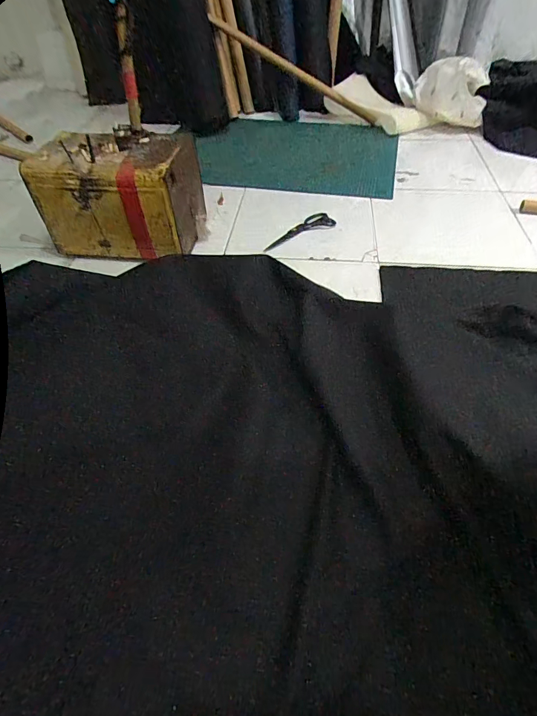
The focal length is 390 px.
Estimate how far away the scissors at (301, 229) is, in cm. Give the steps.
Edges: (263, 250), (336, 223)
True size parallel to the image plane ~ 21.4 cm
Apparent size = sqrt((336 - 263)**2 + (250 - 223)**2) = 78 px
Depth = focal length * true size / apparent size = 390 * 21.4 / 78 = 107.0 cm
